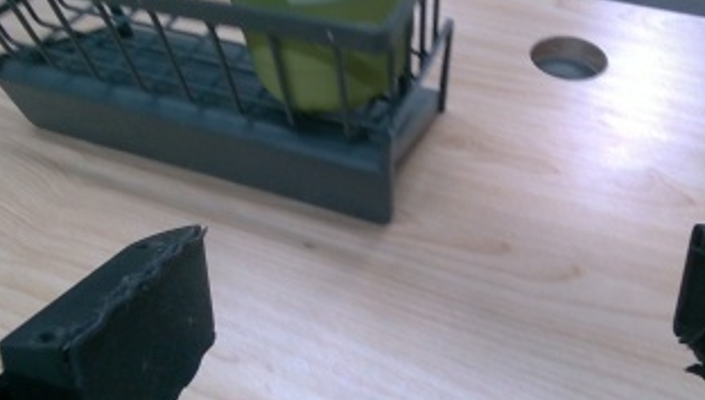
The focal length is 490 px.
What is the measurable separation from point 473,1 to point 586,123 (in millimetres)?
151

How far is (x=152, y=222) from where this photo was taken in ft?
0.846

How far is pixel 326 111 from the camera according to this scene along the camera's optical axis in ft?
0.720

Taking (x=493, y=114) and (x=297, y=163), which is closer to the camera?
(x=297, y=163)

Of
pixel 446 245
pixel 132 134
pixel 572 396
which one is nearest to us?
pixel 572 396

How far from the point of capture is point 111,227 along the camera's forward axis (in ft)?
0.850

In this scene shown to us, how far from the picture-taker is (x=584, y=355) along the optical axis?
0.622ft

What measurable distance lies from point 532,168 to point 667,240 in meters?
0.075

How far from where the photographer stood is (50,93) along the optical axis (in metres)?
0.280

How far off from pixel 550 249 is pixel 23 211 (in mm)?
269

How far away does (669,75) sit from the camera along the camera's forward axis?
300mm

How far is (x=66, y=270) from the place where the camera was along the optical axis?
244 mm

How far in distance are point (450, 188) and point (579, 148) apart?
0.264 feet

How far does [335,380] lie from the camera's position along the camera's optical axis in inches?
7.71

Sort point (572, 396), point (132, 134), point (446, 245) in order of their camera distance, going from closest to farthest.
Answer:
point (572, 396)
point (446, 245)
point (132, 134)

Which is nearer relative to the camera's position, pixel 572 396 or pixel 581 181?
pixel 572 396

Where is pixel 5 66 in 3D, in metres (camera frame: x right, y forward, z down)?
(-0.189, 0.290, -0.073)

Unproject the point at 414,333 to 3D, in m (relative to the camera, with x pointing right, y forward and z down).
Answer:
(0.027, 0.205, 0.056)

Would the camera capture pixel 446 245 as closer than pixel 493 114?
Yes

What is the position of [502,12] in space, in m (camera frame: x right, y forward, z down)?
(0.113, 0.360, -0.140)

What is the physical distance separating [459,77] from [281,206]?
0.479 ft

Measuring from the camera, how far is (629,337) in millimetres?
192

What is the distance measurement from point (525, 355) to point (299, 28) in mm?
154
